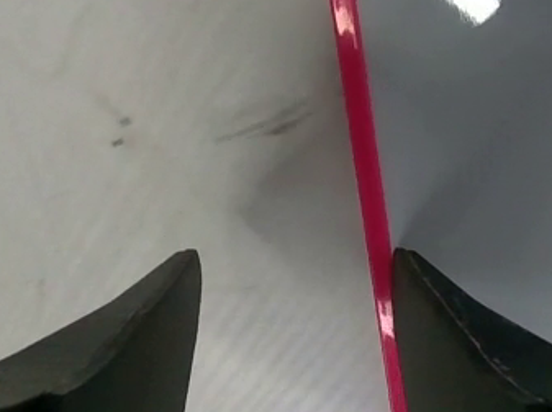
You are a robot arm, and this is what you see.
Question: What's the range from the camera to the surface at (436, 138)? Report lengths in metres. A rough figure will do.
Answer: 0.14 metres

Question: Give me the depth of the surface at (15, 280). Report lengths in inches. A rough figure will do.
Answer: 8 inches

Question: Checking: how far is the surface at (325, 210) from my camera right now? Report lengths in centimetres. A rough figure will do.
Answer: 16 centimetres

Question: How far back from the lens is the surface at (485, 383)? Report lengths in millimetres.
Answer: 76 millimetres

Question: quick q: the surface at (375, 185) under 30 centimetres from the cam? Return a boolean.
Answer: true

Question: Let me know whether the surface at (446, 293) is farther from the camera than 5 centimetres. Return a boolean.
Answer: true

